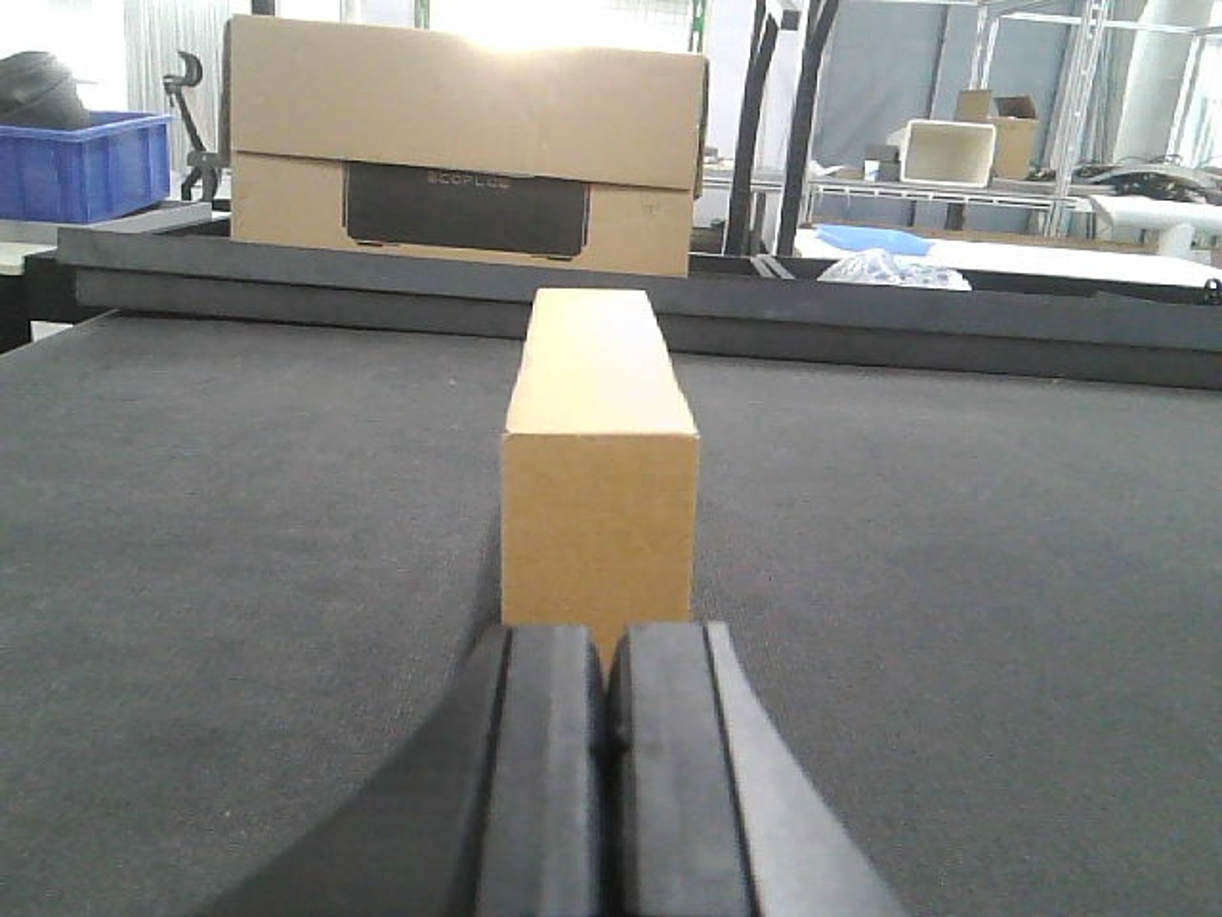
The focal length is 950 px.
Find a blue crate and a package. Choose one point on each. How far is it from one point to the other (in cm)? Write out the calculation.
Blue crate: at (75, 161), depth ≈ 158.0 cm
Package: at (594, 461), depth ≈ 25.9 cm
Difference in the image plane ≈ 96.4 cm
Depth difference = 158.0 - 25.9 = 132.1 cm
Total distance = √(difference in the image plane² + depth difference²) = √(96.4² + 132.1²) = 163.5 cm
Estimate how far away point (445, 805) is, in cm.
8.2
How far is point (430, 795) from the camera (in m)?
0.083
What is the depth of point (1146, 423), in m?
0.868
